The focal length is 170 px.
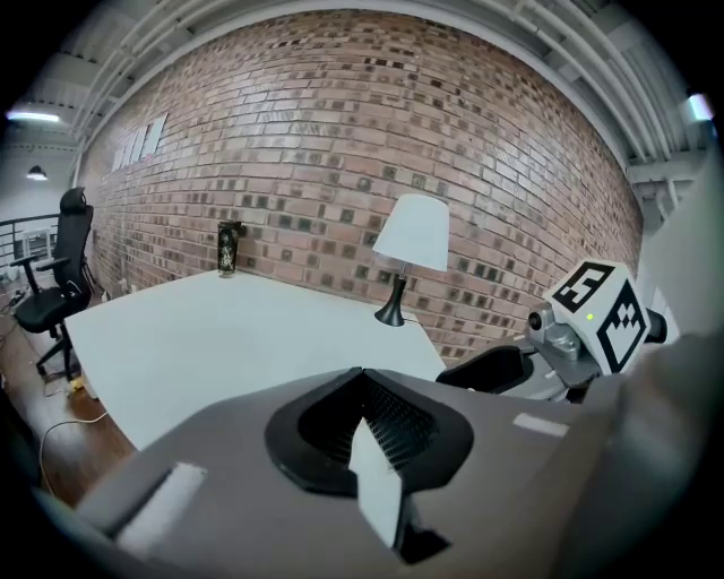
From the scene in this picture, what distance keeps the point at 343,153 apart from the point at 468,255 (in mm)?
596

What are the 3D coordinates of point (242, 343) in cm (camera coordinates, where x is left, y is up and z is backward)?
(22.0, -10.3, -26.9)

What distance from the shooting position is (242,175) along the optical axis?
53.6cm

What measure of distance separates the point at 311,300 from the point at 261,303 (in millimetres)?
158

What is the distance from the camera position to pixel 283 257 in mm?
612

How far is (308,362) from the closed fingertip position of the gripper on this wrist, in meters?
0.214

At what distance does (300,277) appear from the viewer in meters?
0.629

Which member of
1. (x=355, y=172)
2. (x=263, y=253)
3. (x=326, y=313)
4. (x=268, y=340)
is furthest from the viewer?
(x=263, y=253)

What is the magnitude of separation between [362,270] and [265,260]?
15.19 inches

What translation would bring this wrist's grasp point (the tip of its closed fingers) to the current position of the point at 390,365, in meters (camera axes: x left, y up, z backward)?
(-0.050, -0.105, -0.212)

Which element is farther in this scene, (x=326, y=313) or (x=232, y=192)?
(x=232, y=192)

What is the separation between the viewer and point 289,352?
290 millimetres

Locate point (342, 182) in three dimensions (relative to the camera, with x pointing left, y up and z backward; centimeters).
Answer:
(6.9, 36.8, -54.2)

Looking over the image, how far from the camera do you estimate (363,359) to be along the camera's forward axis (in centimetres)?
32.8

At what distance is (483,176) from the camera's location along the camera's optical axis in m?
0.509

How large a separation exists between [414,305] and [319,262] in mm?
394

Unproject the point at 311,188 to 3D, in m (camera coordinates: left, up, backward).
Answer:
(0.180, 0.356, -0.549)

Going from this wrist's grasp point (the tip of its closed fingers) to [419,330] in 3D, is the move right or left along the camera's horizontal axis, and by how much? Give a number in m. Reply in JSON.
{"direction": "right", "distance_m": 0.170}

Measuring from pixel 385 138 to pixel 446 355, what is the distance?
913mm

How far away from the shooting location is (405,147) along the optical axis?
0.501 m

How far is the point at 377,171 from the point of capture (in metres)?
0.528

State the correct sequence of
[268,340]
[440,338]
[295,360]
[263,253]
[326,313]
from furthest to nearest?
[440,338] → [263,253] → [326,313] → [268,340] → [295,360]

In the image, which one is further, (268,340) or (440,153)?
(440,153)

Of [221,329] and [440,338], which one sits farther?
[440,338]

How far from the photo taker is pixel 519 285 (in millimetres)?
603

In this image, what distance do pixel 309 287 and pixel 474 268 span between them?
64.6cm

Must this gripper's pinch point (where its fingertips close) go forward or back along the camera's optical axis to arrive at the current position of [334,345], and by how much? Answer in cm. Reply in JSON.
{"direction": "forward", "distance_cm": 23.8}
